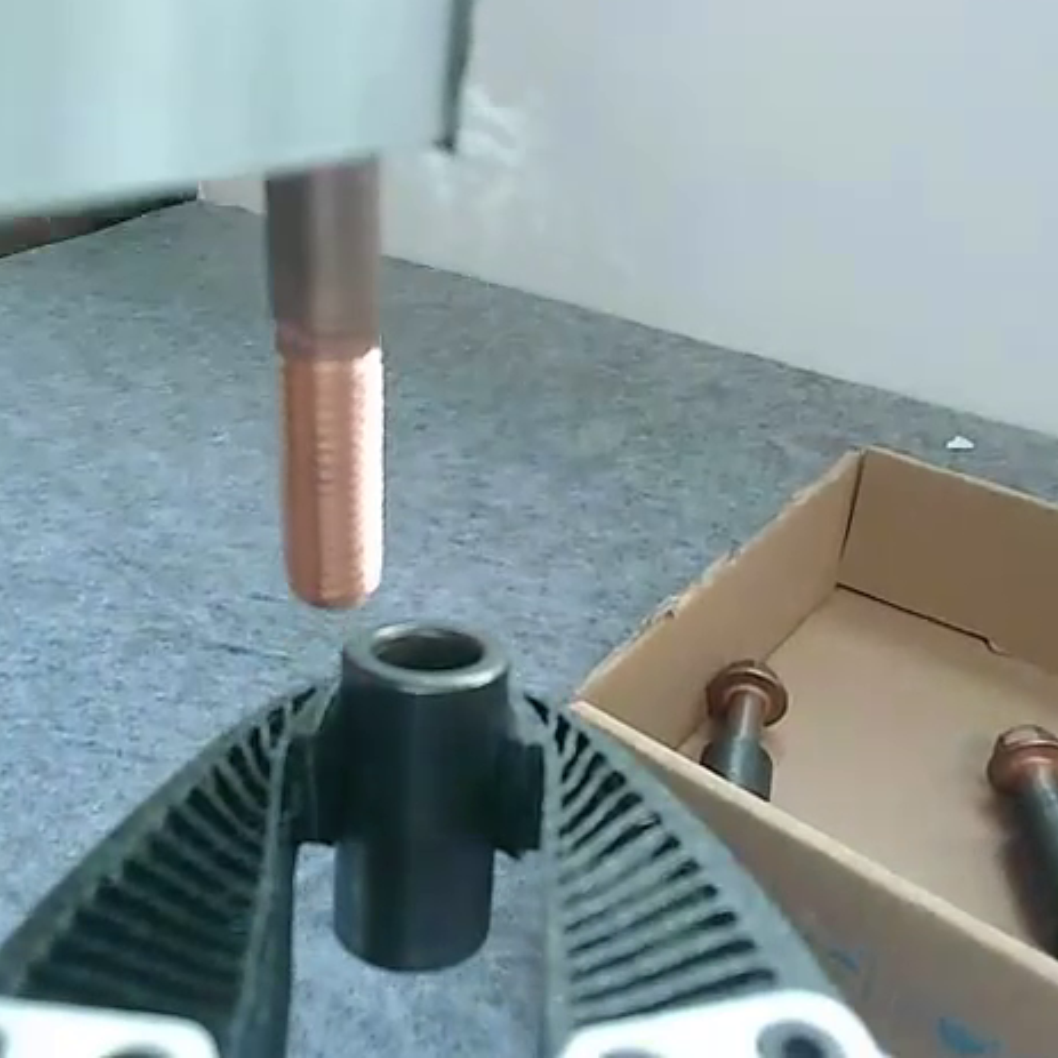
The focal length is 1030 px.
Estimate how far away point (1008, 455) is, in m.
0.413
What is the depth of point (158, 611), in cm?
34.3
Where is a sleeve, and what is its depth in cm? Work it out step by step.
Position in the image: (419, 810)
Edge pixels: (405, 969), (445, 626)
Apparent span = sqrt((445 - 405)^2 + (969 - 626)^2) = 345 px
Physical span ≈ 3.9 cm
Depth = focal length * physical span / apparent span = 1030 * 3.9 / 345 = 11.6 cm
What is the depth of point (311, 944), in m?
0.236
